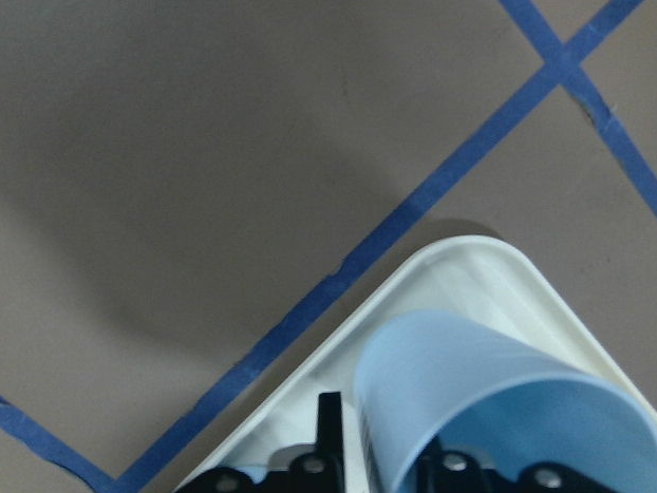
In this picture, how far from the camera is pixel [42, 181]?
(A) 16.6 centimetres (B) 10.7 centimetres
A
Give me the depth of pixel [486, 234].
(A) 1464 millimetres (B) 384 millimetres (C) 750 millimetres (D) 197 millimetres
D
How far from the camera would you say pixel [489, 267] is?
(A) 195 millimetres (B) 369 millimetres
A
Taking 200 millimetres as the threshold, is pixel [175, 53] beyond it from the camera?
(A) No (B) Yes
A
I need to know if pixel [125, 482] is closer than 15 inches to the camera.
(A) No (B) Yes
B
